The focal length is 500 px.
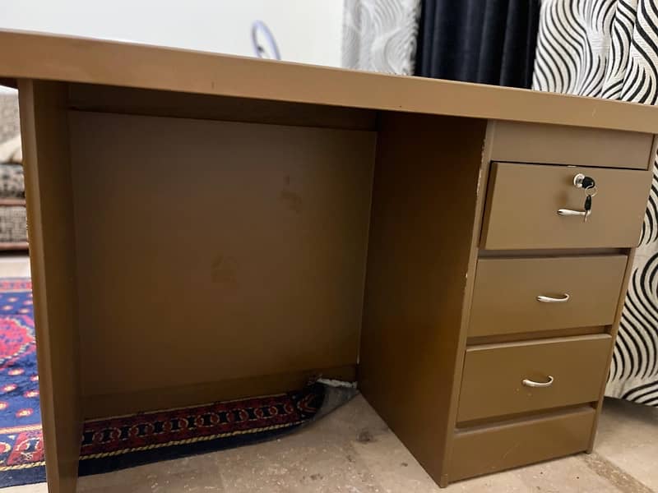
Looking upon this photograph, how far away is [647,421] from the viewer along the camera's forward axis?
122 centimetres

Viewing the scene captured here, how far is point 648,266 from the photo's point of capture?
1145 millimetres

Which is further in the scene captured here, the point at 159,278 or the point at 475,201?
the point at 159,278

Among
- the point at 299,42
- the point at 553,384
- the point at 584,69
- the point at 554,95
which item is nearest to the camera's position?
the point at 554,95

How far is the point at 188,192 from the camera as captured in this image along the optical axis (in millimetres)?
1037

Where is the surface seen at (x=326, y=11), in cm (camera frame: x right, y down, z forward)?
(-1, -120, 255)

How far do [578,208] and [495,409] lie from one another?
39 cm

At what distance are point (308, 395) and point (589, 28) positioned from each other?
3.49 feet

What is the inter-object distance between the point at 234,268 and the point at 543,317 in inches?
25.1

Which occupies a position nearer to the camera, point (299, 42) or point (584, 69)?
point (584, 69)

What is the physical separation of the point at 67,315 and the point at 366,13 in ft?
5.03

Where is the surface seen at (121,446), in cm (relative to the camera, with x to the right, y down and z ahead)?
(-41, 39, 98)

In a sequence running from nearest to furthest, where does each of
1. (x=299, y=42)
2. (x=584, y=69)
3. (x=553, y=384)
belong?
1. (x=553, y=384)
2. (x=584, y=69)
3. (x=299, y=42)

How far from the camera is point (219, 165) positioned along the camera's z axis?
3.44ft

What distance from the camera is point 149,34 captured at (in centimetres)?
247

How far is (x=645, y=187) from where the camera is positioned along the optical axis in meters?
0.92

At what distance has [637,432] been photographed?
116cm

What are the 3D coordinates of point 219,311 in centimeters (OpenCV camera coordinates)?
(-25, 15, 113)

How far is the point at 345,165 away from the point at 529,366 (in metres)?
0.57

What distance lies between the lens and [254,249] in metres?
1.12

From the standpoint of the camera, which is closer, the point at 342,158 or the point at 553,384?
the point at 553,384

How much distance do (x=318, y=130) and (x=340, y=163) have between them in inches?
3.6

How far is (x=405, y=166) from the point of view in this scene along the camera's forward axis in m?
1.04
